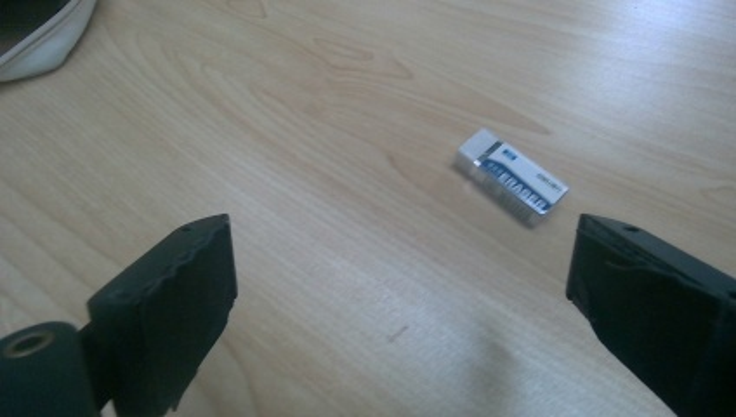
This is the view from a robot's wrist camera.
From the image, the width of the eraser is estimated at 2.0cm.
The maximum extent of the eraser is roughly 4.2cm.
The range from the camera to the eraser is 14.6cm.
